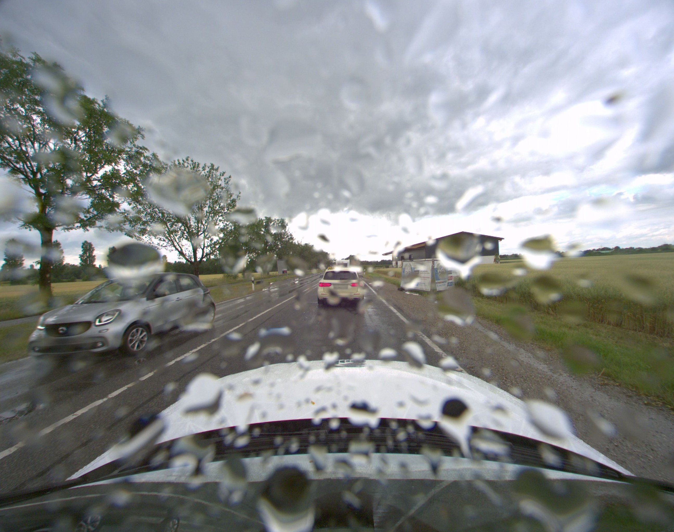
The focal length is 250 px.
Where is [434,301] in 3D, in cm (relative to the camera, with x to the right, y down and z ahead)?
(420, 165, 1137)

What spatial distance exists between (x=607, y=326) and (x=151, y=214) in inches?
1228

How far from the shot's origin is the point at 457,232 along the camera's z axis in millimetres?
74546

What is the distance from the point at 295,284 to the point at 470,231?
222 ft

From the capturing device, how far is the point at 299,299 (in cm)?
1171

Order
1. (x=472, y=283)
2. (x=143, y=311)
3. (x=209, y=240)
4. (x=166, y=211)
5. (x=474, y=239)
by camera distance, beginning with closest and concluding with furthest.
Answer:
(x=143, y=311), (x=472, y=283), (x=166, y=211), (x=209, y=240), (x=474, y=239)

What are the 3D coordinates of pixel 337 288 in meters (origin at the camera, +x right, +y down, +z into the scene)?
(-0.14, 0.86, 9.09)

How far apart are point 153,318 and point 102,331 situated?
861 millimetres

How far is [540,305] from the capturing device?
28.5ft

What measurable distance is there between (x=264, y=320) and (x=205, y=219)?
78.1ft

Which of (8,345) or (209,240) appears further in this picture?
(209,240)

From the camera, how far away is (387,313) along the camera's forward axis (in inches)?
306

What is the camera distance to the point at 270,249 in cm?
5265

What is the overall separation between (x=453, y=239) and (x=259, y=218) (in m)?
55.3

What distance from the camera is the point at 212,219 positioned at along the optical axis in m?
28.5

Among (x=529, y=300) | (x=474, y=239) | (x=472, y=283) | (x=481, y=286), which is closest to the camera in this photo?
(x=529, y=300)

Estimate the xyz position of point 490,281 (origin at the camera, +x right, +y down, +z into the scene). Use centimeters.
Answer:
(705, 80, 1193)

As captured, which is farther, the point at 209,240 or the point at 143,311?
the point at 209,240

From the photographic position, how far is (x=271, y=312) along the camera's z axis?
842 cm

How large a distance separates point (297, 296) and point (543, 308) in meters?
10.1

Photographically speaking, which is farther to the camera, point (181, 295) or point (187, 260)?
point (187, 260)

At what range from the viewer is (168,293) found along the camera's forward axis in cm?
581

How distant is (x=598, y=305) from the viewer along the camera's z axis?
691cm
